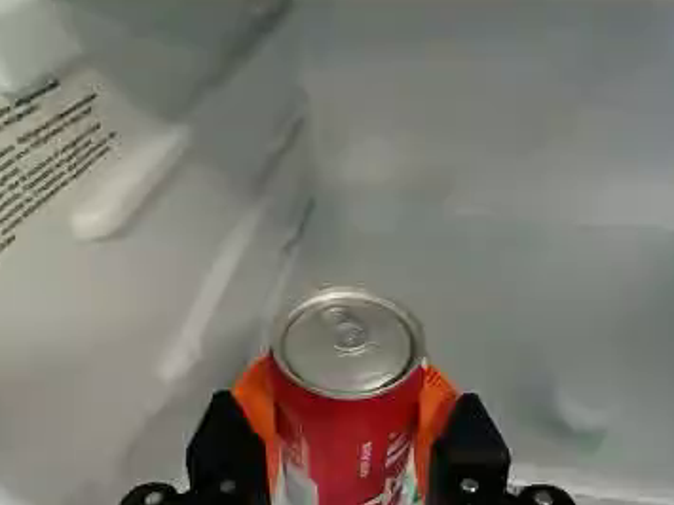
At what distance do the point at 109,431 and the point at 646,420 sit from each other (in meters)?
0.33

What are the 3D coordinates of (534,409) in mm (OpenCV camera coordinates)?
(141, 112, 309)

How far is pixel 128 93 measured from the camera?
0.582ft

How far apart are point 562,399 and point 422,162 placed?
23.1 centimetres

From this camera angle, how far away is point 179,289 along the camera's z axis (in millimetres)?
221

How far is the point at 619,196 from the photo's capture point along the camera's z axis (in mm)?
399

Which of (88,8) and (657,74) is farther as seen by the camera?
(657,74)

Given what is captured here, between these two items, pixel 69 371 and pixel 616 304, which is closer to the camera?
pixel 69 371

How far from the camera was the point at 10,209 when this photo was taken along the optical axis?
5.11 inches

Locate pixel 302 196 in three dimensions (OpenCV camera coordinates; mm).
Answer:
(-30, -48, 410)

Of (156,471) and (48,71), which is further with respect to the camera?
(156,471)

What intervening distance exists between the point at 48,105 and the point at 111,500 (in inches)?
5.78

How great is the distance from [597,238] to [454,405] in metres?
0.35

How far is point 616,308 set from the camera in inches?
14.07

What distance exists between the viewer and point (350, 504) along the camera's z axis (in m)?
0.14

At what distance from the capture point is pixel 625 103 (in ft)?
1.17

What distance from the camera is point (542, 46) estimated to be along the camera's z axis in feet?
1.14

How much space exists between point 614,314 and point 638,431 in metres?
0.10

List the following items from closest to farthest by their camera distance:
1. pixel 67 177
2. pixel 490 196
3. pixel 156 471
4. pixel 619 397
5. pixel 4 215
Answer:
pixel 4 215 → pixel 67 177 → pixel 156 471 → pixel 619 397 → pixel 490 196

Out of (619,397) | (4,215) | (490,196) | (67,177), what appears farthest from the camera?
(490,196)

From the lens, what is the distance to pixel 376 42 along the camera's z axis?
370 mm

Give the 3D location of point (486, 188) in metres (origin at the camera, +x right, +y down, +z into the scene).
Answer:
(0.138, -0.057, 0.421)

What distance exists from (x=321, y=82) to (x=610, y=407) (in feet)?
1.10
